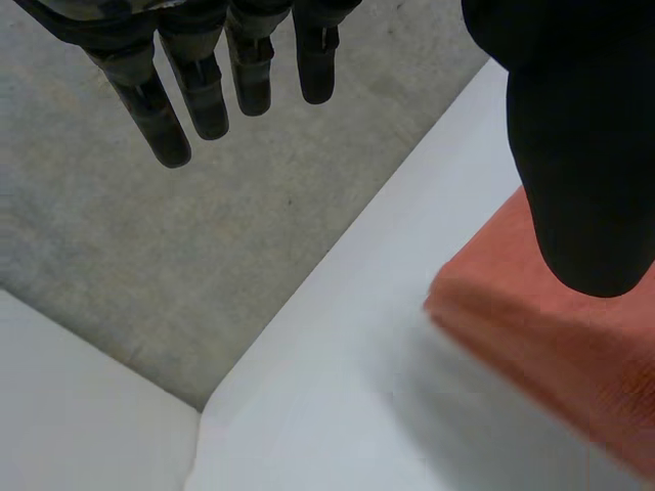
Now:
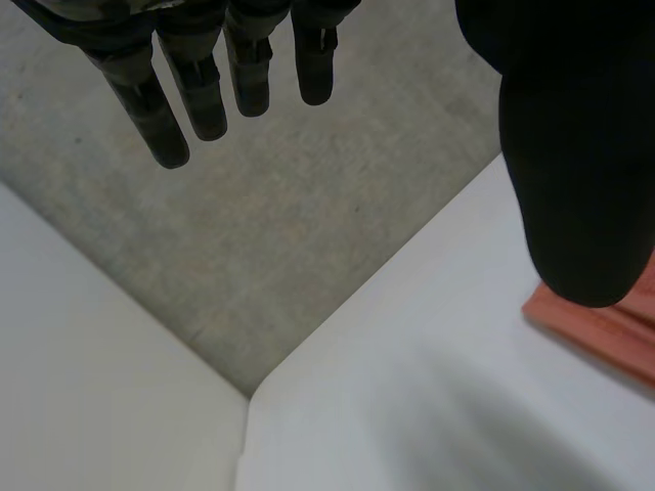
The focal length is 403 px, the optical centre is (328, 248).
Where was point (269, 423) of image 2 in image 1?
[216, 436]
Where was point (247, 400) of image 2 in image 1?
[198, 413]
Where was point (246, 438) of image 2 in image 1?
[195, 454]
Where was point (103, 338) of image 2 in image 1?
[20, 371]
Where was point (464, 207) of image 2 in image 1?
[396, 187]
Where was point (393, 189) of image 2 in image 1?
[325, 177]
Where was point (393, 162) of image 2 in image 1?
[322, 149]
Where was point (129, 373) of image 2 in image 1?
[51, 406]
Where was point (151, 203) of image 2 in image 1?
[66, 218]
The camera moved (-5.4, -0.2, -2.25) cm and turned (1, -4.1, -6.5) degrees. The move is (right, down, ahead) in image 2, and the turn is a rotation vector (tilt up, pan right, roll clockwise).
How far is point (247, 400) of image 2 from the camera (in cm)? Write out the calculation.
Same point in image 1: (198, 413)
Lens distortion: small
Without the rotation = (198, 413) rotated by (-1, 4.1, 6.5) degrees = (211, 404)
Disparity in x = 211 − 247 = -36 px
Pixels from centre = 211 − 328 = -117 px
Depth = (focal length × move right − pixels from centre × move ahead) / disparity = (403 × (-5.4) − (-117) × (-2.25)) / (-36) = (-2176.2 − 263.25) / (-36) = -2439.45 / (-36) = 67.8 cm
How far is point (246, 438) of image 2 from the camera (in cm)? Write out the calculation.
Same point in image 1: (195, 454)
Lens distortion: small
Without the rotation = (195, 454) rotated by (-1, 4.1, 6.5) degrees = (203, 444)
Disparity in x = 203 − 246 = -43 px
Pixels from centre = 203 − 328 = -125 px
Depth = (focal length × move right − pixels from centre × move ahead) / disparity = (403 × (-5.4) − (-125) × (-2.25)) / (-43) = (-2176.2 − 281.25) / (-43) = -2457.45 / (-43) = 57.1 cm
